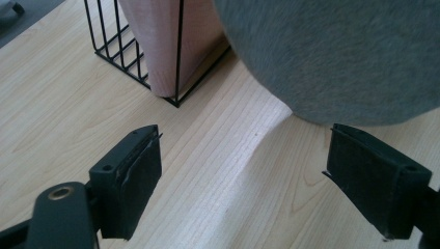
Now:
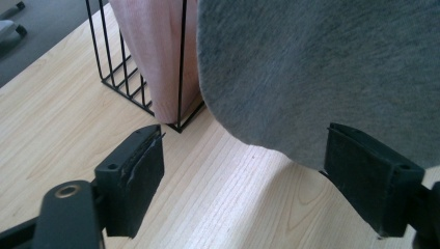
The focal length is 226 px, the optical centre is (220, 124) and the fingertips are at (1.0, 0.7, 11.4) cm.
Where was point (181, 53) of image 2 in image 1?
[179, 24]
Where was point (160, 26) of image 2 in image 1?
out of view
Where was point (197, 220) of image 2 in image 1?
[194, 199]
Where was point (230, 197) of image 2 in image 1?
[230, 176]
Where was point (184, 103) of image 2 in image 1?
[182, 76]
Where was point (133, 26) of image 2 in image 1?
out of view
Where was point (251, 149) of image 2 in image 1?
[254, 126]
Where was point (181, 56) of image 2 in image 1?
[179, 27]
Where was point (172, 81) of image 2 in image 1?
[170, 53]
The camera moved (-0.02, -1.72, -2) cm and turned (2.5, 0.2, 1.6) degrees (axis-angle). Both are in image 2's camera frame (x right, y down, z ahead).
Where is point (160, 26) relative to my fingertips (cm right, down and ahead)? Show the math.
In image 1: out of view, so can't triangulate
Depth ≈ 18.1 cm
Right of the camera = (x − centre x) × depth / focal length = (160 − 220) × 18.1 / 226 = -4.8 cm
Down from the camera = (y − centre y) × depth / focal length = (26 − 124) × 18.1 / 226 = -7.8 cm
Offset = (right, down, depth) − fingertips = (-4.8, -7.8, 18.1) − (1.0, 0.7, 11.4) = (-5.8, -8.5, 6.7) cm
Between the fingers? no
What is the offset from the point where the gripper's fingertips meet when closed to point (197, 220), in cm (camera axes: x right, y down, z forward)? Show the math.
In image 1: (194, 199)
Lens distortion: small
With the camera's turn undone = (194, 199) rotated by (-2.5, -0.2, -1.6) degrees = (195, 211)
Disparity in y = 211 − 220 = -9 px, too small to triangulate
Depth ≈ 22.7 cm
Right of the camera = (x − centre x) × depth / focal length = (197 − 220) × 22.7 / 226 = -2.3 cm
Down from the camera = (y − centre y) × depth / focal length = (220 − 124) × 22.7 / 226 = 9.6 cm
Offset = (right, down, depth) − fingertips = (-2.3, 9.6, 22.7) − (1.0, 0.7, 11.4) = (-3.3, 8.9, 11.3) cm
Between the fingers? no
